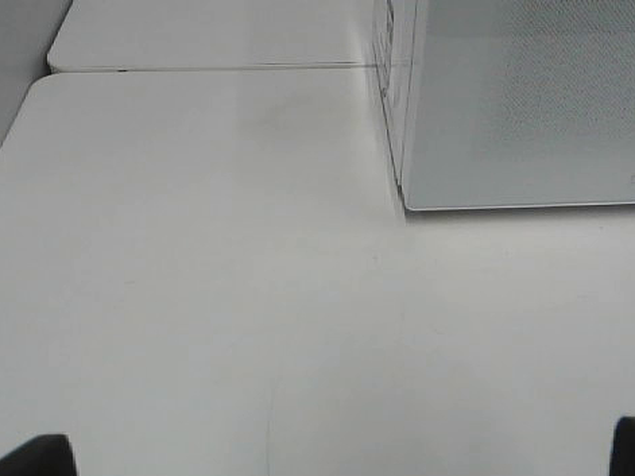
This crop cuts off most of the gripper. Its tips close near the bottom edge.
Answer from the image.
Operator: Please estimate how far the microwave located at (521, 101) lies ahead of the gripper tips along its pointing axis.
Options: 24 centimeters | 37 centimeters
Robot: 37 centimeters
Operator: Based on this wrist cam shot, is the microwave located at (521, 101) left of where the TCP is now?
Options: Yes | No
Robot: No
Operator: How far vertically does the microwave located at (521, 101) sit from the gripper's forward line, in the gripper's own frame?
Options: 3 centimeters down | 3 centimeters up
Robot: 3 centimeters up
